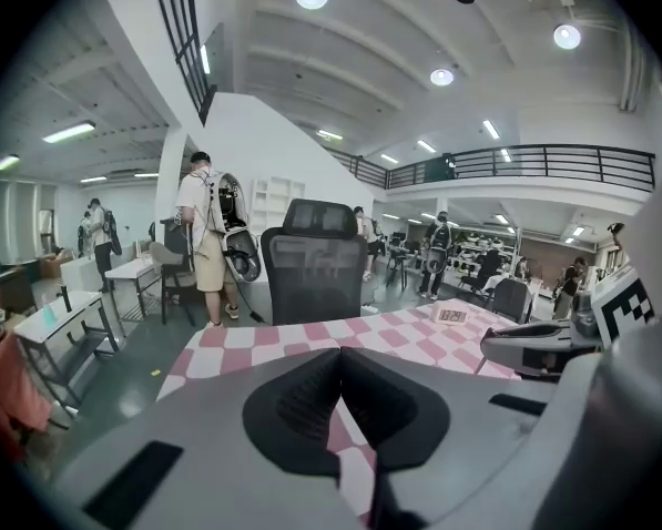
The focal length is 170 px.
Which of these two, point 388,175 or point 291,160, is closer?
point 291,160

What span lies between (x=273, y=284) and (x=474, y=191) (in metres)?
5.365

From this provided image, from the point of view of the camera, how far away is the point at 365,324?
1.770ft

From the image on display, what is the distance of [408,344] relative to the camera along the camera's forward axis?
44.2cm

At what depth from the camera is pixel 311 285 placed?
79.5 cm

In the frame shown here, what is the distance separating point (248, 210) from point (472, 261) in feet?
18.845

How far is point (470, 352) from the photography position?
392 mm

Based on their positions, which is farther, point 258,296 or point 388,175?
point 388,175

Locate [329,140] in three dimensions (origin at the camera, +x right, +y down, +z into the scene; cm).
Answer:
(-11.4, -672.5, 783.6)

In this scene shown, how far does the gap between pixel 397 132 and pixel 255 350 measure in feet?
30.111

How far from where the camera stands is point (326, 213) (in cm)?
79.5

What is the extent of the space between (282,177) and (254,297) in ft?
7.998

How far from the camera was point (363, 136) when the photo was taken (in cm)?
752.4

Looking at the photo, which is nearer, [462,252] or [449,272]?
[462,252]

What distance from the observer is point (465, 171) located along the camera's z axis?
3920 millimetres

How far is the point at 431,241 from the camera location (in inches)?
110.63

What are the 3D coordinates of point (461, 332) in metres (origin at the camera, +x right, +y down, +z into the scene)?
(0.487, 0.253, 0.505)

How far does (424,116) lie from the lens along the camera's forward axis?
4.910 meters

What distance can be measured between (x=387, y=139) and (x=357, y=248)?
28.747ft

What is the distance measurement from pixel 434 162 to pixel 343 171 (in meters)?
3.517

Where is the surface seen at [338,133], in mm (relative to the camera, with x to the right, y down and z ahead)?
(345, -6844, 7424)

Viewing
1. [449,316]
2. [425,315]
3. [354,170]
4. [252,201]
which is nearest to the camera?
[449,316]

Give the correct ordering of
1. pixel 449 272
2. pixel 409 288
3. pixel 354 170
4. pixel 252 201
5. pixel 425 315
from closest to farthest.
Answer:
1. pixel 425 315
2. pixel 252 201
3. pixel 409 288
4. pixel 449 272
5. pixel 354 170
